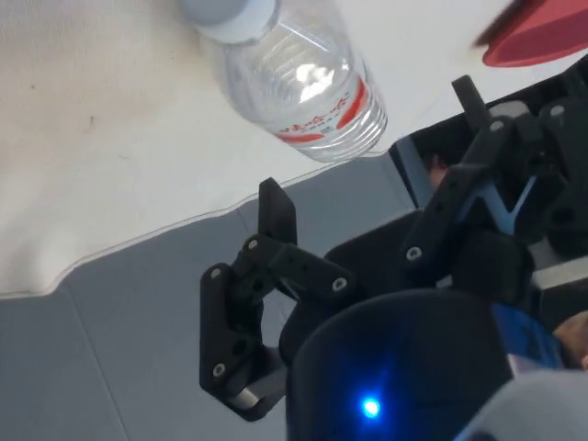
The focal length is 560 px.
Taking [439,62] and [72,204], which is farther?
[439,62]

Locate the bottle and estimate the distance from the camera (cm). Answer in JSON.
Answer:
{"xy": [299, 87], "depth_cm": 22.9}

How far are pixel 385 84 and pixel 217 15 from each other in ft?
0.979

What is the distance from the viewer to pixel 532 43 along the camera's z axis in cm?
50.8

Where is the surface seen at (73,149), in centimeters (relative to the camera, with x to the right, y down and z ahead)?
(-13.0, -4.7, 32.9)

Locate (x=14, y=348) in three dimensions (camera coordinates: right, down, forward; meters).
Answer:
(-0.549, 0.231, 1.098)

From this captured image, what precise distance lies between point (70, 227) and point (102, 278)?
740 millimetres

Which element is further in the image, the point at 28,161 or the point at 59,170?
the point at 59,170

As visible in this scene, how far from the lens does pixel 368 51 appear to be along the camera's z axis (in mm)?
380

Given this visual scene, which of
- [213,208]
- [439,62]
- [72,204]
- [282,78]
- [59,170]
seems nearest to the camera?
[282,78]

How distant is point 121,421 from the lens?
3.545 ft

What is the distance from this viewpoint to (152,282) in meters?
1.174

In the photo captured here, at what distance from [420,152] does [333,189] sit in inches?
18.23

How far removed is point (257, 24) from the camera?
0.192 meters

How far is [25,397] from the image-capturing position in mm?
1074

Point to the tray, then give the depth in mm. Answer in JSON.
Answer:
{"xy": [542, 38], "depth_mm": 508}

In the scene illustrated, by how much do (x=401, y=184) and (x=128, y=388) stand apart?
29.32 inches

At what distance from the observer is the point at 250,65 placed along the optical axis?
215mm

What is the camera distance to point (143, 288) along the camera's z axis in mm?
1168
